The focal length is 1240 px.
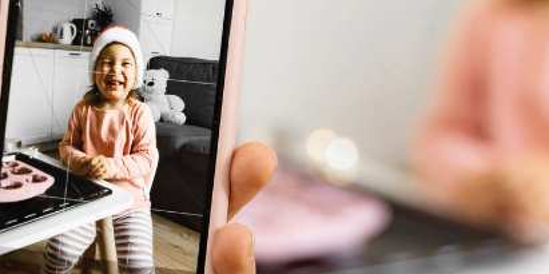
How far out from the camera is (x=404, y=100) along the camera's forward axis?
7.90 ft

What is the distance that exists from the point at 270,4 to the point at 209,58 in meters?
1.79

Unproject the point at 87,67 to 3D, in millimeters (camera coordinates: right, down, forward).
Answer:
(-59, -22, 388)

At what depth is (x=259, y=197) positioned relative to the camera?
82cm

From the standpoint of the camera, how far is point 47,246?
0.41m

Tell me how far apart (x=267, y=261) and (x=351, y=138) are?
162cm

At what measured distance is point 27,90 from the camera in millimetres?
405

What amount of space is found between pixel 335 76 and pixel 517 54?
44.0 inches

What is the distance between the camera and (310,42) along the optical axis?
2.25m

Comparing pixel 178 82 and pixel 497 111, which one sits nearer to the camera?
pixel 178 82

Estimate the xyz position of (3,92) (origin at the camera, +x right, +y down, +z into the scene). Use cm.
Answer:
(-9, -1, 41)

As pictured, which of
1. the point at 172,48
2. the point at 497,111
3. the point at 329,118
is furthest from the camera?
the point at 329,118

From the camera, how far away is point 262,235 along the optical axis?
740 mm

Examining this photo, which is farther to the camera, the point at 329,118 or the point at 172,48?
the point at 329,118

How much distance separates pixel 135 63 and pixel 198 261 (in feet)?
0.22

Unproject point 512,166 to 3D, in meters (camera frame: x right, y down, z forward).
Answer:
(0.20, 0.02, 1.02)

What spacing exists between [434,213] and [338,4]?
4.83ft

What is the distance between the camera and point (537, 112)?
1172mm

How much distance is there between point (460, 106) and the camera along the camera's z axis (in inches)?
48.4

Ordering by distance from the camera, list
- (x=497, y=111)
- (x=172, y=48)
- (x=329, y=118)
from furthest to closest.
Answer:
(x=329, y=118)
(x=497, y=111)
(x=172, y=48)

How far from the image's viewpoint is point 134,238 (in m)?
0.40

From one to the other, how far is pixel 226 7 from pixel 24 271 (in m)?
0.12
